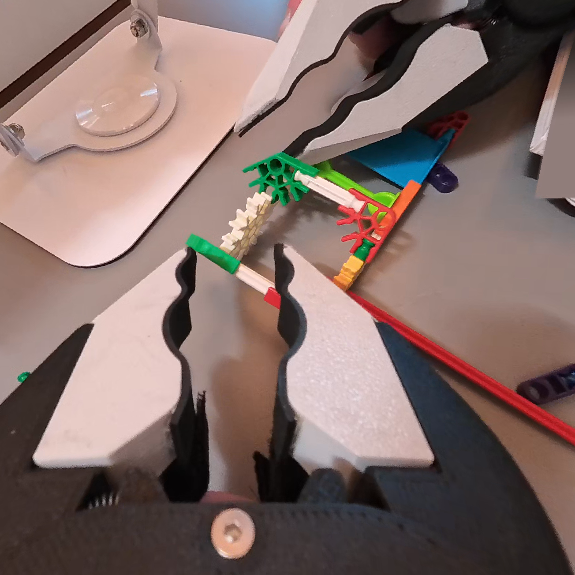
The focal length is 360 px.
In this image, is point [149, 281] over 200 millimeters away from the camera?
nope
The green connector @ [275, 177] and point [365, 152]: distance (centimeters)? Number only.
6.6
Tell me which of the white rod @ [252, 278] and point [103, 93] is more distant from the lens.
point [103, 93]
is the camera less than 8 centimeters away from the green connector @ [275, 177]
nope
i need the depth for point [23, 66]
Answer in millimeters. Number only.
281
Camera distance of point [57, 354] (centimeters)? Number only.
7.6
